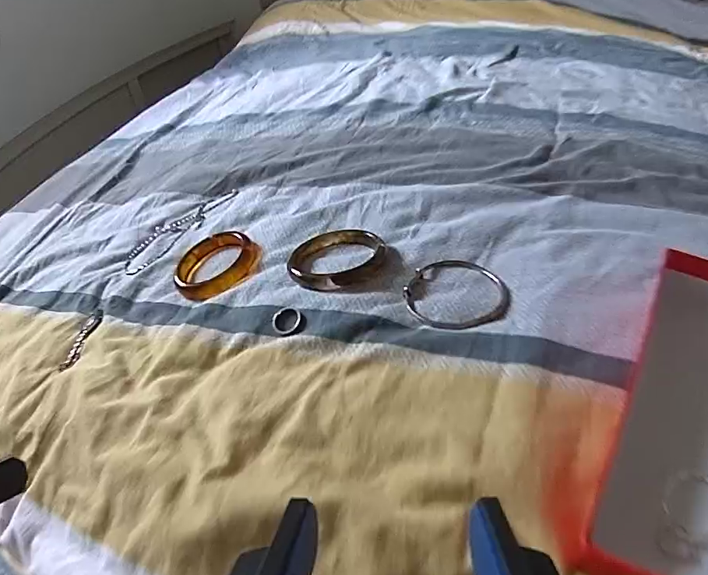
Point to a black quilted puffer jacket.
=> No black quilted puffer jacket in view
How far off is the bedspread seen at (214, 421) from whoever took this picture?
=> 27cm
